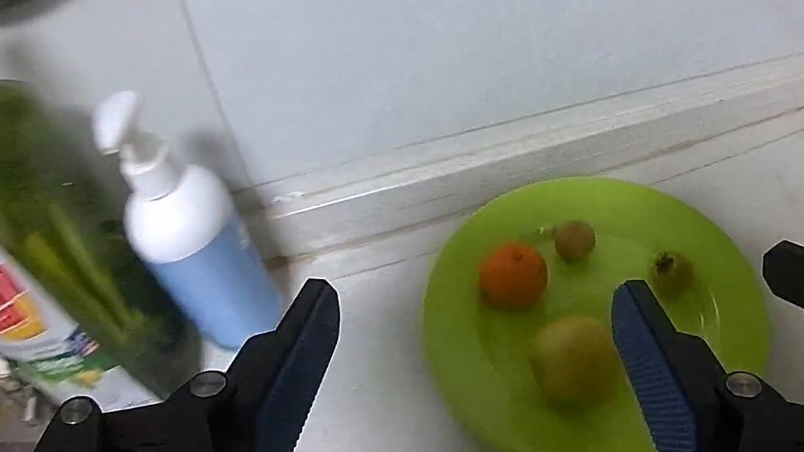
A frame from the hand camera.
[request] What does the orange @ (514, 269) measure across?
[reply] 4.1cm
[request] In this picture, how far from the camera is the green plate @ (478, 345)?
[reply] 28.3cm
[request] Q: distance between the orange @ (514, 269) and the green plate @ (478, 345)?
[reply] 5.1cm
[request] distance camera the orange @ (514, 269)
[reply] 29.4cm
